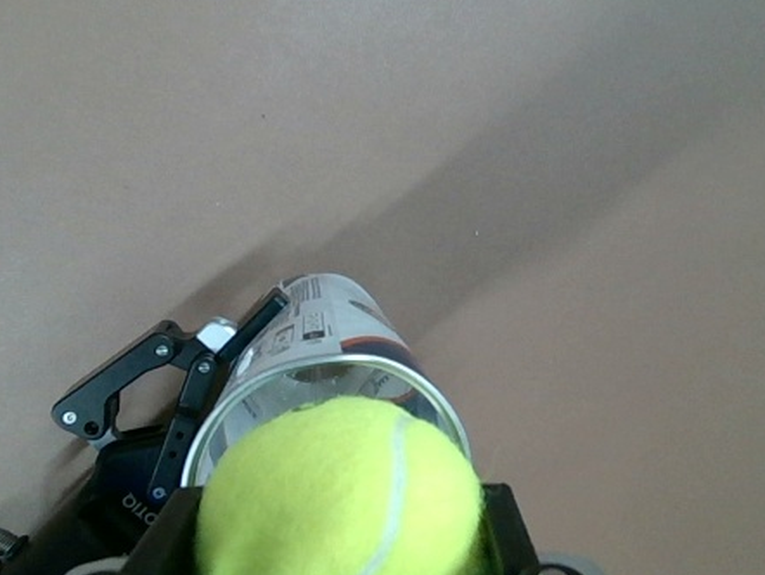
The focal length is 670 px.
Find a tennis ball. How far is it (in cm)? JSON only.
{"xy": [338, 539], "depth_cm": 11.9}
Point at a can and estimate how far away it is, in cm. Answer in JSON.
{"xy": [317, 352], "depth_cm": 19.2}
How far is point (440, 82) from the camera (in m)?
0.36
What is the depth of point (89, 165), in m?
0.34
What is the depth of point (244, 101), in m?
0.34
